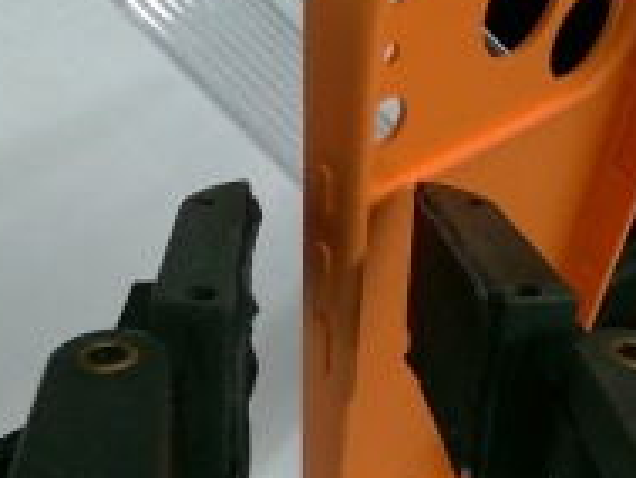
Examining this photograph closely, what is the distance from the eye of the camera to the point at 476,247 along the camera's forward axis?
88 mm

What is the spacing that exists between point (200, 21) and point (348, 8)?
29.0 centimetres

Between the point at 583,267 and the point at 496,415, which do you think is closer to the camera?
the point at 496,415

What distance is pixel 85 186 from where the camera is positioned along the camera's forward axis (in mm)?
277

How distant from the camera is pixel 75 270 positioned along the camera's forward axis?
256 millimetres

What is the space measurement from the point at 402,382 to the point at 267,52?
0.26 m

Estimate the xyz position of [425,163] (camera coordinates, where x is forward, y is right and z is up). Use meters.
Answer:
(0.130, 0.019, 0.013)

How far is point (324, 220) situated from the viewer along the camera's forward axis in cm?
11.1

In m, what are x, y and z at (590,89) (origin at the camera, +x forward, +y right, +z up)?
(0.148, 0.054, 0.030)

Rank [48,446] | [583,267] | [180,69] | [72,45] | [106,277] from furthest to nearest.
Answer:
[180,69] → [72,45] → [106,277] → [583,267] → [48,446]

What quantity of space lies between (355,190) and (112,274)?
179mm

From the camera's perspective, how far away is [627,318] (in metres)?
0.23

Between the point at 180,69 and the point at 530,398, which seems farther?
the point at 180,69

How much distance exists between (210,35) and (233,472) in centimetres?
30.5

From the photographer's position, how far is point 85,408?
0.07m

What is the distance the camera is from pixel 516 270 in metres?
0.08

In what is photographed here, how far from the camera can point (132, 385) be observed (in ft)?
0.23
